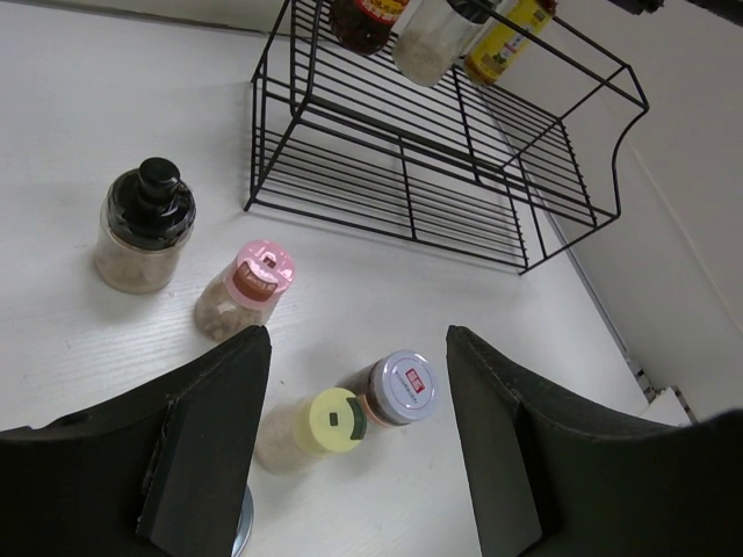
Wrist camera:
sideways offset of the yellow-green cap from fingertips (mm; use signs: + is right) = -25
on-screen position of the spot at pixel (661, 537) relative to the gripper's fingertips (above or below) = below
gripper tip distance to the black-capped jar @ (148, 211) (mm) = 234
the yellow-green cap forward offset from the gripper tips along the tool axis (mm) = 49
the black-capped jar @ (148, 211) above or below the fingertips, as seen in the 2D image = above
